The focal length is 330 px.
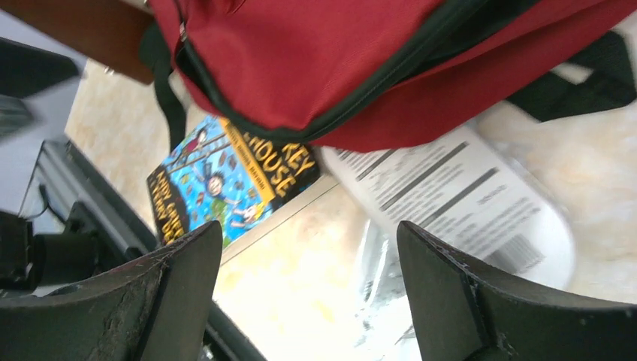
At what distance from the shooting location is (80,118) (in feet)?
1.701

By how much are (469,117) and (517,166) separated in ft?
0.123

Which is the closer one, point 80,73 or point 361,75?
point 361,75

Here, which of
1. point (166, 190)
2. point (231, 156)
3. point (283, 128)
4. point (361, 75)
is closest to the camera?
point (361, 75)

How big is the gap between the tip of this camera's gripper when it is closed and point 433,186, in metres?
0.077

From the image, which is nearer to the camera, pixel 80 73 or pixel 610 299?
pixel 610 299

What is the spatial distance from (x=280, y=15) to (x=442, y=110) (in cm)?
11.1

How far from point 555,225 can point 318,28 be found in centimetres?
14.9

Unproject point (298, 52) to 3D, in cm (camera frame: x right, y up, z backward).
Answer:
(-1.1, 7.0, -17.3)

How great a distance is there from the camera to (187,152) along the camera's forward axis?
318 mm

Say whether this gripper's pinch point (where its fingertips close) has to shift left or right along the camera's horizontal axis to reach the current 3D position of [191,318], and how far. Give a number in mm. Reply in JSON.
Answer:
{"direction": "left", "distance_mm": 39}

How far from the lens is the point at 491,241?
15.8cm

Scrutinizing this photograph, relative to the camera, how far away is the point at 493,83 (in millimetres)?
177

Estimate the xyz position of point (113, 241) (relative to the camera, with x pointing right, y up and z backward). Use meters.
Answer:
(-0.260, -0.074, -0.407)

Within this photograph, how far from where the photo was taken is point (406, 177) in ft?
0.623

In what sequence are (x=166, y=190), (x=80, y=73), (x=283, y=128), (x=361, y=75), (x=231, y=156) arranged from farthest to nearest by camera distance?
(x=166, y=190) → (x=231, y=156) → (x=80, y=73) → (x=283, y=128) → (x=361, y=75)

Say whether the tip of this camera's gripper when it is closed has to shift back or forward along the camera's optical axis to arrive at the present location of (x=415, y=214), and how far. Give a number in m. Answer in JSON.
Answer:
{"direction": "forward", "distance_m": 0.032}

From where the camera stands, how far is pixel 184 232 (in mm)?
302

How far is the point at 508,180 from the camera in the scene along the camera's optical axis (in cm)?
16.3

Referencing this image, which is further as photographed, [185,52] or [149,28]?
[149,28]

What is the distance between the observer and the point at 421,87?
18.0cm

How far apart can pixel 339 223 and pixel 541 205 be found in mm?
126

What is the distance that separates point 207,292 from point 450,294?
0.289 feet

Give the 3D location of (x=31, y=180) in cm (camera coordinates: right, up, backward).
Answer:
(-52.7, 0.5, -58.7)

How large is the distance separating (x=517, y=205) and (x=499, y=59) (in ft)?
0.258

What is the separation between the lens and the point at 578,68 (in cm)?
17.0

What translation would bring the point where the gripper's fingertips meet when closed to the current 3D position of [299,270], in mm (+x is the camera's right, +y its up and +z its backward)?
(-11, -47, -102)
